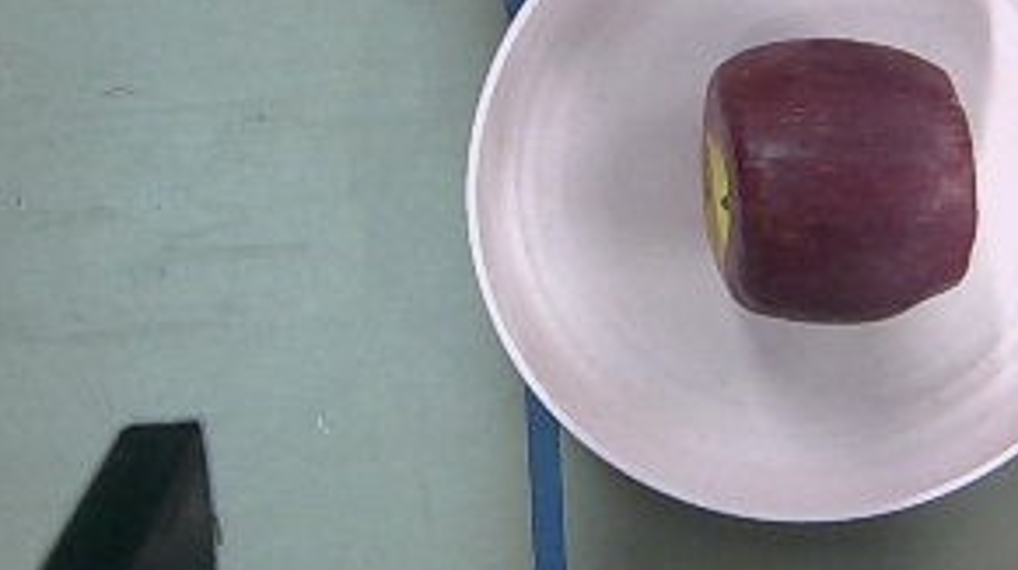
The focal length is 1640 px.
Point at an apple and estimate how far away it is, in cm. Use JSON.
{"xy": [837, 141], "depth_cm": 40.6}
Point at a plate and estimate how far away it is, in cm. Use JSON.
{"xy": [750, 417], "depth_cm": 49.0}
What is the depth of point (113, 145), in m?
0.478
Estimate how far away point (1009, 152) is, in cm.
48.1
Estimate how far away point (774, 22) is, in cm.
47.1
